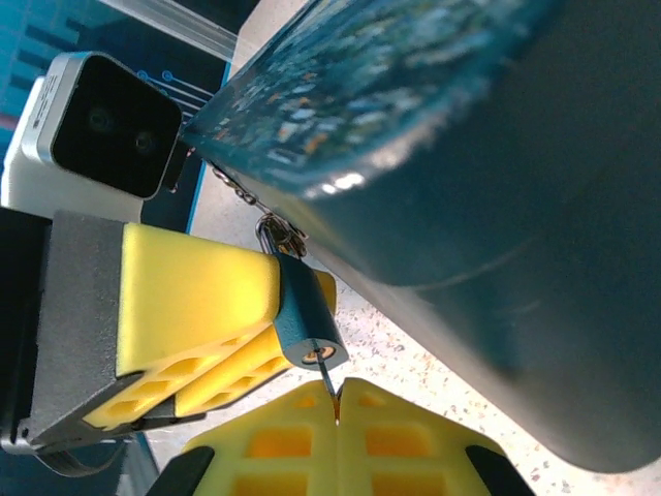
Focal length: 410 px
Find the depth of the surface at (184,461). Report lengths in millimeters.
60
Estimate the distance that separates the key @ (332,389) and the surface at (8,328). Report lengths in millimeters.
92
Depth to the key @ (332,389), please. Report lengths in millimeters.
86
